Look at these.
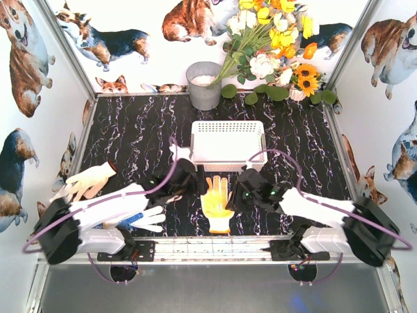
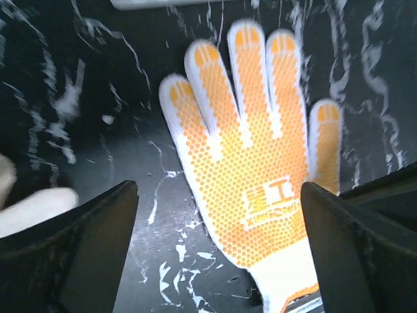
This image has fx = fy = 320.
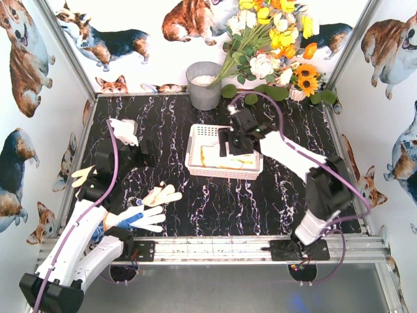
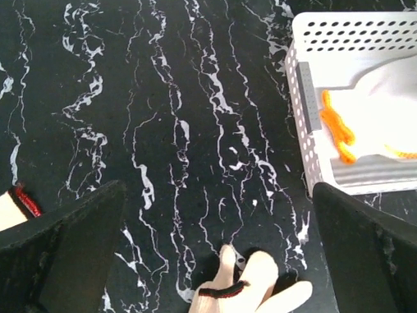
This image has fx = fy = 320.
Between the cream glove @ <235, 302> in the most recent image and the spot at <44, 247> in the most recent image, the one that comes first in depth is the spot at <44, 247> in the most recent image.
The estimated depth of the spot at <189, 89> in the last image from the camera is 41.4 cm.
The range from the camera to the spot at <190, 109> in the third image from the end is 22.1 cm.
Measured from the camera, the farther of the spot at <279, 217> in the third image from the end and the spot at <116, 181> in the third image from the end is the spot at <279, 217> in the third image from the end.
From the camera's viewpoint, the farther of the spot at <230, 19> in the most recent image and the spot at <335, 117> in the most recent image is the spot at <230, 19> in the most recent image.
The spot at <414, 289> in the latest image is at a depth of 7.0 cm.
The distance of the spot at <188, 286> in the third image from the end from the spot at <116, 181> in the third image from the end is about 10.1 cm.
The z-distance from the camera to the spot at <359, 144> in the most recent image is 38.8 cm.
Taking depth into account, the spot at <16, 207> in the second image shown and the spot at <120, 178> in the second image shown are 6.2 cm apart.
